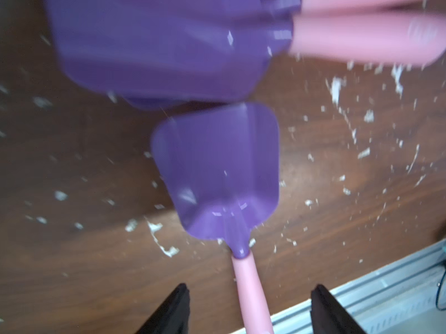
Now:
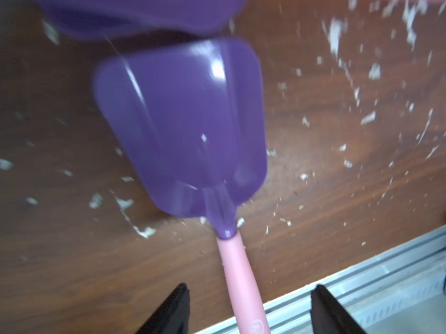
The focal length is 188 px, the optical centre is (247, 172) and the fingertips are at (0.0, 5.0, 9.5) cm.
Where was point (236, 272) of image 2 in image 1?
[248, 287]
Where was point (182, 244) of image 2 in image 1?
[200, 262]
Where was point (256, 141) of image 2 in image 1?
[270, 175]
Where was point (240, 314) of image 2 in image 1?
[250, 325]
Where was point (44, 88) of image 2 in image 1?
[100, 135]
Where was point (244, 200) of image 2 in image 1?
[257, 223]
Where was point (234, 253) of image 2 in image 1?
[247, 270]
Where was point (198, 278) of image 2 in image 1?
[212, 293]
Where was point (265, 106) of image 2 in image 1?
[279, 149]
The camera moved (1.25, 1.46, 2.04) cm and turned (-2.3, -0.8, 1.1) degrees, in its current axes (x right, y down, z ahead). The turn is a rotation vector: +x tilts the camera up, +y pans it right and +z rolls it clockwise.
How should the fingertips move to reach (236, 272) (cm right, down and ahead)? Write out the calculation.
Match in image 1: (248, 287)
Lens distortion: small
With the camera's turn undone = (248, 287) rotated by (2.3, 0.8, -1.1) degrees = (253, 277)
Shift in x = 253 − 236 = 17 px
Pixels from centre = 253 − 247 = 6 px
Depth = (focal length × move right − pixels from centre × move ahead) ÷ shift = (188 × 1.25 − 6 × 2.04) ÷ 17 = (235 − 12.24) ÷ 17 = 222.76 ÷ 17 = 13.1 cm
Right of the camera ≈ -0.8 cm
Down from the camera ≈ 6.5 cm
Offset = (right, down, depth) − fingertips = (-0.8, 6.5, 13.1) − (0.0, 5.0, 9.5) = (-0.8, 1.5, 3.6) cm
If I closed now, would that point be between the fingertips? no
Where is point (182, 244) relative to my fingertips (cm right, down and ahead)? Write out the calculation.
Match in image 1: (200, 262)
Lens distortion: small
With the camera's turn undone = (200, 262) rotated by (2.3, 0.8, -1.1) degrees = (205, 253)
Shift in x = 205 − 182 = 23 px
Pixels from centre = 205 − 247 = -42 px
Depth = (focal length × move right − pixels from centre × move ahead) ÷ shift = (188 × 1.25 − (-42) × 2.04) ÷ 23 = (235 − (-85.68)) ÷ 23 = 320.68 ÷ 23 = 13.9 cm
Right of the camera ≈ -4.9 cm
Down from the camera ≈ 5.1 cm
Offset = (right, down, depth) − fingertips = (-4.9, 5.1, 13.9) − (0.0, 5.0, 9.5) = (-4.9, 0.1, 4.4) cm
If I closed now, would that point be between the fingertips? no
